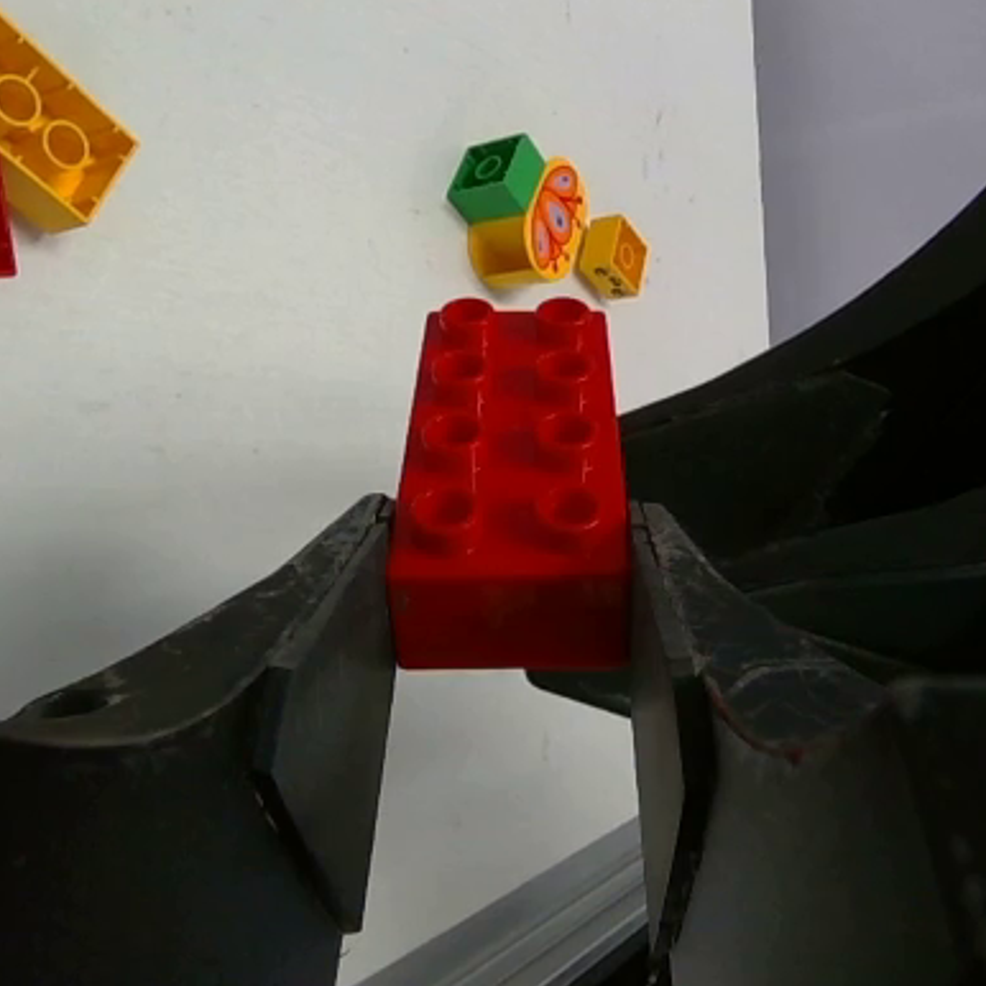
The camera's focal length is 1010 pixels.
distance from camera to the green brick at (499, 177)	43.7 cm
the green brick at (499, 177) width (real)	4.5 cm
